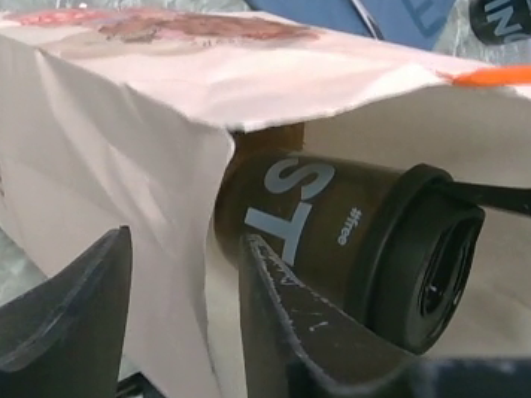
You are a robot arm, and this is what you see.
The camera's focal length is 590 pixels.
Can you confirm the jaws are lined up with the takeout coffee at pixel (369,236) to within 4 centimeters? no
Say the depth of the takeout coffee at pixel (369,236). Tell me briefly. 22.1 centimeters, roughly.
